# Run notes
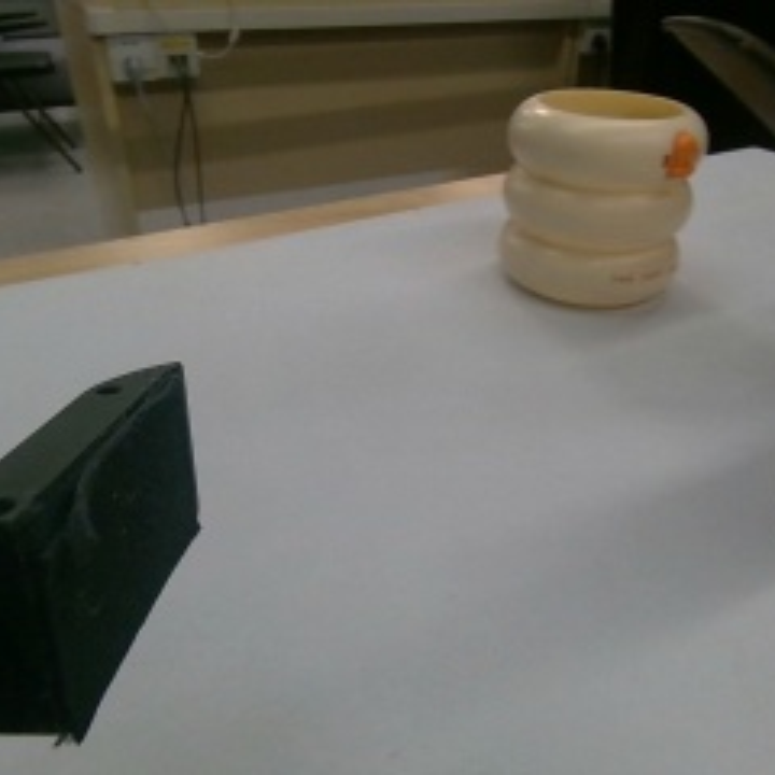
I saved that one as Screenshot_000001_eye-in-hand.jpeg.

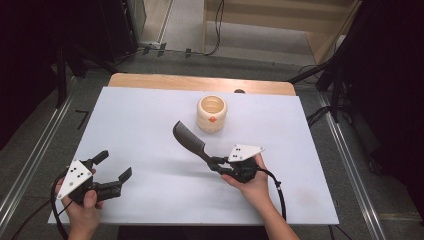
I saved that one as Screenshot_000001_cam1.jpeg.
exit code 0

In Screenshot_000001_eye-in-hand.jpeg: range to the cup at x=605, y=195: 35.2 cm
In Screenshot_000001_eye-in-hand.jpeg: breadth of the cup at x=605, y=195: 9.6 cm
